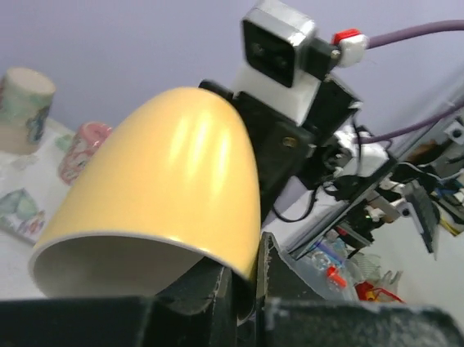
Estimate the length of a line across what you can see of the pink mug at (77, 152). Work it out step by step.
True size ≈ 13.4 cm
Opposite edges: (59, 176), (101, 122)
Size in the image = sqrt((101 - 59)^2 + (176 - 122)^2) = 68 px
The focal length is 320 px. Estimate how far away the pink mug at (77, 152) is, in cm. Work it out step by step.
Distance from the camera = focal length * true size / size in the image = 320 * 13.4 / 68 = 63.1 cm
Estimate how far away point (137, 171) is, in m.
0.107
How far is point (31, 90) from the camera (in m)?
0.543
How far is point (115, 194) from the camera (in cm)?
10.1
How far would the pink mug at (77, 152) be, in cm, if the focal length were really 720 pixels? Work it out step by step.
Distance from the camera = focal length * true size / size in the image = 720 * 13.4 / 68 = 141.9 cm
